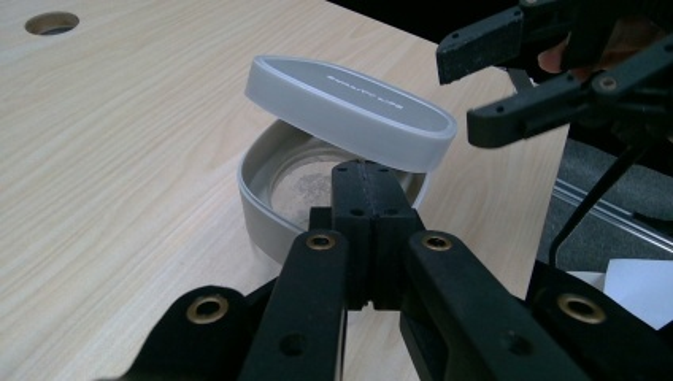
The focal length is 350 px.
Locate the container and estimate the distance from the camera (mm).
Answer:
[262,215], 134 mm

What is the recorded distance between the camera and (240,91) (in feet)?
1.079

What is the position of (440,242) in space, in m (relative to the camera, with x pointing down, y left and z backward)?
(0.011, -0.023, -0.077)

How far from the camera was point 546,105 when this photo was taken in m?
0.131

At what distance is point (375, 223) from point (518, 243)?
217 mm

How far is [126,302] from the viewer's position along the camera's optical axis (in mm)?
203

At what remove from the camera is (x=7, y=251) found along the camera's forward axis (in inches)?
8.43

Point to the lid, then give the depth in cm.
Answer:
(349, 111), 11.0 cm

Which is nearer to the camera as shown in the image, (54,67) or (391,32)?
(54,67)

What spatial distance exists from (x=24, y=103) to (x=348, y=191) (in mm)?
337

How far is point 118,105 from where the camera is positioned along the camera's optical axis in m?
0.301

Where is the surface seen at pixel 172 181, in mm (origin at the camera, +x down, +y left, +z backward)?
(-7, 124, -258)

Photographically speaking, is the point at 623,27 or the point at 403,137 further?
the point at 623,27

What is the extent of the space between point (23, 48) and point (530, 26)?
43.7cm

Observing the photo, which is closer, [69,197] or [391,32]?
[69,197]

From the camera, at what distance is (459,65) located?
169 mm

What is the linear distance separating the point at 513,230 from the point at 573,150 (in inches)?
49.77

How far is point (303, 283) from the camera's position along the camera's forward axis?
0.210ft

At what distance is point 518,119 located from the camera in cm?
13.3
